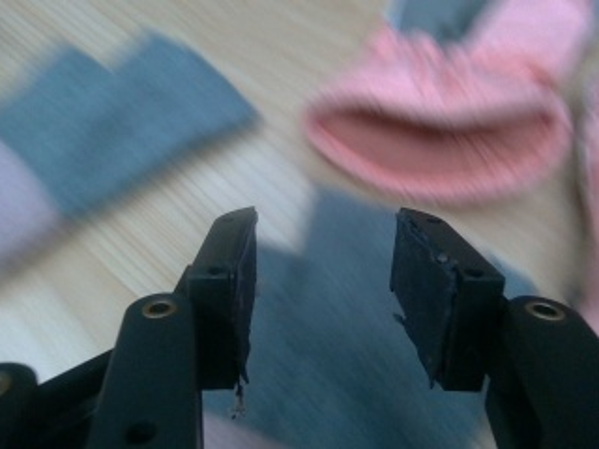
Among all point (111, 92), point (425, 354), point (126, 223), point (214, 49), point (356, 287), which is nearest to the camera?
point (425, 354)

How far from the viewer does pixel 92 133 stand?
7.27 inches

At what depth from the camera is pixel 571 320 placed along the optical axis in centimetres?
6.6

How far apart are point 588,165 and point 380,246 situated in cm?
9.5

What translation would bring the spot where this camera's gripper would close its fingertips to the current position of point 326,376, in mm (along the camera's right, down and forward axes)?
(4, 45, 24)

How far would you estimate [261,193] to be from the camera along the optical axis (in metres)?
0.186

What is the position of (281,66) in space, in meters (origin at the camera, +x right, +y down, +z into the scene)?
(-0.010, -0.089, 0.229)

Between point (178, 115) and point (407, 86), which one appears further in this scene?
point (178, 115)

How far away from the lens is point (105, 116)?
190mm

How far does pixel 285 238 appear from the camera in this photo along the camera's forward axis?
0.574ft

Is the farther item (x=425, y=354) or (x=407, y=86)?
(x=407, y=86)

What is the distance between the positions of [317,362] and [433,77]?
0.384ft

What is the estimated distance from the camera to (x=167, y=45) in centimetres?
21.9

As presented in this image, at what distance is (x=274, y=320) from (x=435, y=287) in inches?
3.30

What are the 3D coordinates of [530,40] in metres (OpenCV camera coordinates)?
(0.102, -0.082, 0.182)

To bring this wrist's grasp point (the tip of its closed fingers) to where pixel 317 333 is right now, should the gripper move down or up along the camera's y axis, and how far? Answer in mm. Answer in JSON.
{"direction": "down", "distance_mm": 32}

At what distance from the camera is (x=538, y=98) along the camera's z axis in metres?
0.154

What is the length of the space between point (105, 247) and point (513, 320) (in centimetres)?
15.6

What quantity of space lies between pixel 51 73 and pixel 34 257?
101 millimetres

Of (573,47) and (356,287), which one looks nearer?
(356,287)

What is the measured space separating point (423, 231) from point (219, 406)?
0.096 meters

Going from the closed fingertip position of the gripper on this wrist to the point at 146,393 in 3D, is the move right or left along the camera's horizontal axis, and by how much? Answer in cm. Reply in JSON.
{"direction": "left", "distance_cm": 2.4}

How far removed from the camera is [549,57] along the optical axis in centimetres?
17.8

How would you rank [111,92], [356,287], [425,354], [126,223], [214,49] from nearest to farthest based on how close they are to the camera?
[425,354] → [356,287] → [126,223] → [111,92] → [214,49]

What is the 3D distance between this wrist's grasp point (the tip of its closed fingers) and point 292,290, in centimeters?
4.9

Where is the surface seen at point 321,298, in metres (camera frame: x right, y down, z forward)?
(0.008, 0.027, 0.151)

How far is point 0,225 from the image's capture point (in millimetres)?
166
